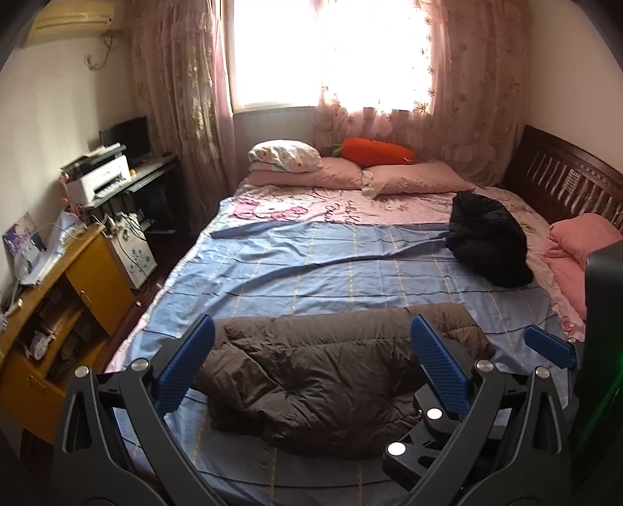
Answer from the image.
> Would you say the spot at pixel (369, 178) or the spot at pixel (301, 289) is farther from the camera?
The spot at pixel (369, 178).
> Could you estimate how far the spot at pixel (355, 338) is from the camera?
40.4 cm.
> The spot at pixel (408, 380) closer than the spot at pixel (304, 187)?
Yep.
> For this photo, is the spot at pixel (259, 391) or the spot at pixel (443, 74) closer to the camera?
The spot at pixel (259, 391).
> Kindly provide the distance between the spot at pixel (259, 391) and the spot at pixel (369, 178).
120.2 cm.
